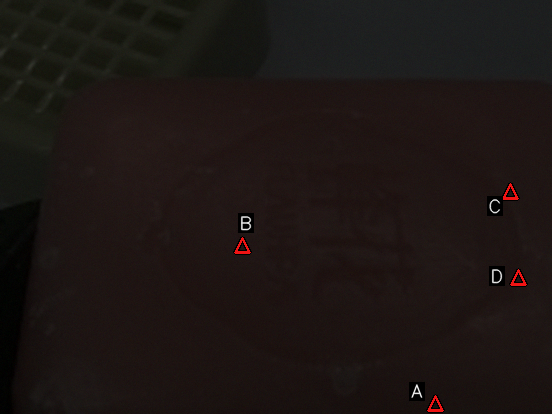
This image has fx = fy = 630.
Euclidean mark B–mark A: 0.028 meters
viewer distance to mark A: 0.067 meters
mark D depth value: 0.073 meters
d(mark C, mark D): 0.011 meters
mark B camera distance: 0.075 meters
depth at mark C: 0.079 meters
